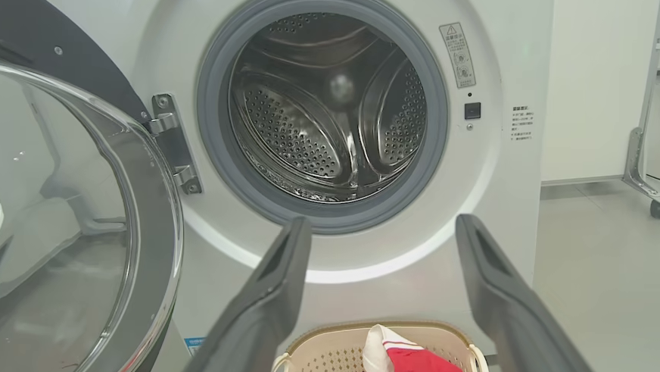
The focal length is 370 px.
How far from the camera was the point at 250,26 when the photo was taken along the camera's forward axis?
18.86 inches

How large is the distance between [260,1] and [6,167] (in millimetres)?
311

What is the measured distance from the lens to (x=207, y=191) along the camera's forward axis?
578mm

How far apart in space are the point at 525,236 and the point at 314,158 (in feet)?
1.145

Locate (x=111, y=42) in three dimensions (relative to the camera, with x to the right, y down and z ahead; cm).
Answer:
(-27.0, -17.8, 48.7)

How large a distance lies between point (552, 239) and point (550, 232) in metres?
0.031

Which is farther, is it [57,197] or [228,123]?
[228,123]

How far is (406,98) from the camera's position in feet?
1.710

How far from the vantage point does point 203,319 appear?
656 millimetres

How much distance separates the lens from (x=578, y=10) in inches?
38.39

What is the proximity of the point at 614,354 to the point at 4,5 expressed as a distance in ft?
3.718

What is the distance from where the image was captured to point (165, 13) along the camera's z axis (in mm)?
478

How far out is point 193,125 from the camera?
0.541 metres

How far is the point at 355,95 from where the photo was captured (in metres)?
0.554

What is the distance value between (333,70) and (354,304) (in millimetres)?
381

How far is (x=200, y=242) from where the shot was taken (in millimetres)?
594

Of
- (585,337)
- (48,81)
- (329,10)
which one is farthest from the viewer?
(585,337)

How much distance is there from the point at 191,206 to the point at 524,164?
490 mm

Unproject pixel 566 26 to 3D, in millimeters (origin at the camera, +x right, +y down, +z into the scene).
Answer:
(692, -472, 996)

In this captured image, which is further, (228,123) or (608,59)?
(608,59)

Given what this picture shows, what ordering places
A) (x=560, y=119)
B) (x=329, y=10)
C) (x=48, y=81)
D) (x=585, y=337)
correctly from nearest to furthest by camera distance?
(x=48, y=81)
(x=329, y=10)
(x=585, y=337)
(x=560, y=119)

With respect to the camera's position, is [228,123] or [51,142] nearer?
[51,142]

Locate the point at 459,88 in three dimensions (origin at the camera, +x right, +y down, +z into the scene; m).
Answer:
(0.174, -0.131, 0.478)
